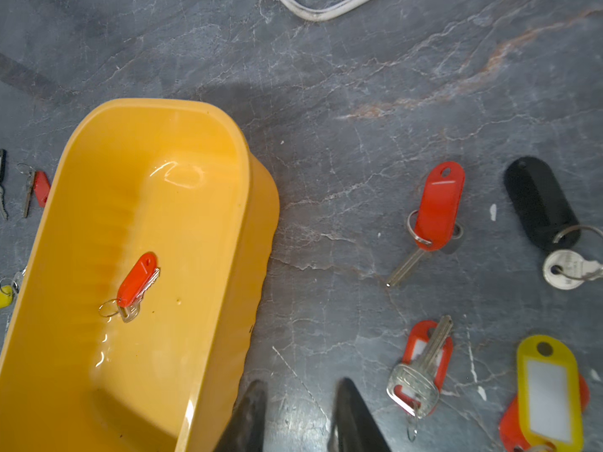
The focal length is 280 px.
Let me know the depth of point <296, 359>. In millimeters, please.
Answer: About 185 millimeters from the camera.
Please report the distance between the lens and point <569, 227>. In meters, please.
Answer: It's roughly 0.138 meters from the lens.
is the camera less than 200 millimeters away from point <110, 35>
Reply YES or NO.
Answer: NO
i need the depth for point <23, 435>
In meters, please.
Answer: Around 0.196 meters.
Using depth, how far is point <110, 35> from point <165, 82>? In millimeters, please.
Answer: 122 millimeters or so.
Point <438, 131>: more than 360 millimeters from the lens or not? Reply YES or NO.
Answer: NO
